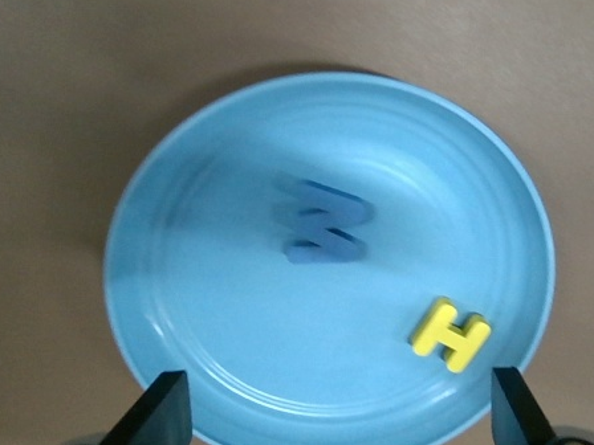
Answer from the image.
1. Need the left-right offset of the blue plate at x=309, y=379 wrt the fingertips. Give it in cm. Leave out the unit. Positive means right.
-2.2
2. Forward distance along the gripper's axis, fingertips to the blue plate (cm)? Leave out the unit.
9.1
